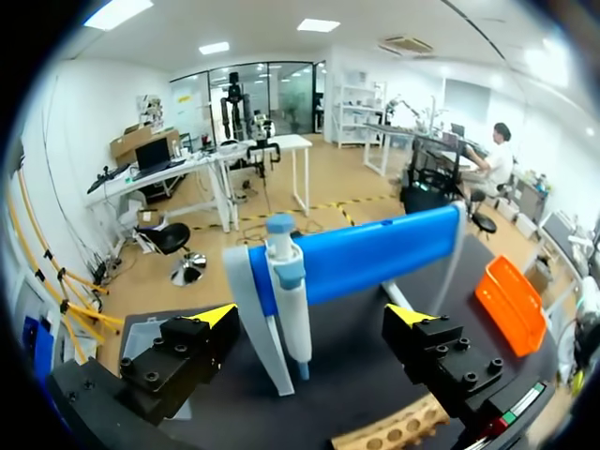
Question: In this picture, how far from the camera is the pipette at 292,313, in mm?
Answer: The camera is 144 millimetres from the pipette at 292,313.

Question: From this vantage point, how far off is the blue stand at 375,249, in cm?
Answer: Roughly 18.2 centimetres.

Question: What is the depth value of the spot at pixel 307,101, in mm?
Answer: 4664 millimetres or so.

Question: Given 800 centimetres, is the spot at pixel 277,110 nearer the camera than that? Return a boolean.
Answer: true

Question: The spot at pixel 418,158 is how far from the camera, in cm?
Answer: It's about 133.8 centimetres away.

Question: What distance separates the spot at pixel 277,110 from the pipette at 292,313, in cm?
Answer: approx 569.5 centimetres

